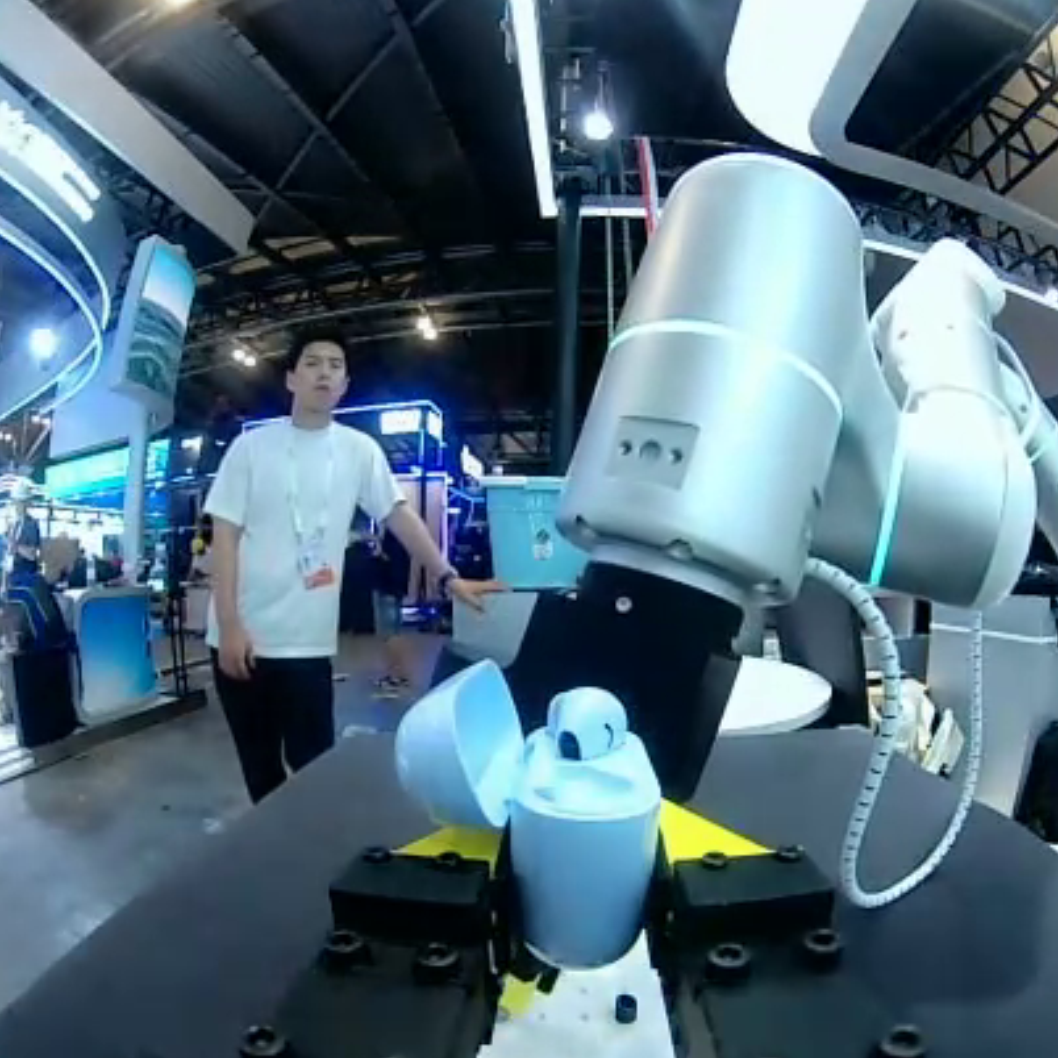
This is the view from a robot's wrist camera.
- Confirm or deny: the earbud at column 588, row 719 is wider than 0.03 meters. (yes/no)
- no
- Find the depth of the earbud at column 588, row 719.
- 0.097 meters
